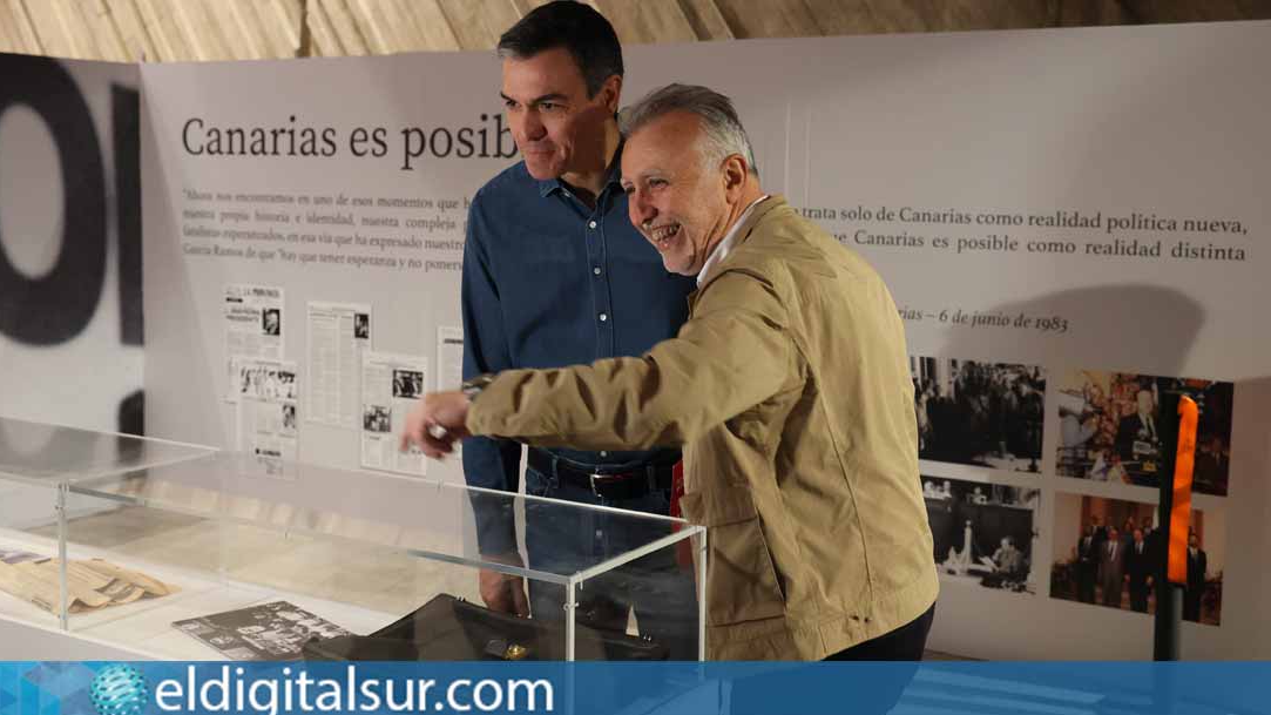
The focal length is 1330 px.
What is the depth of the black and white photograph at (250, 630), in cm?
207.0
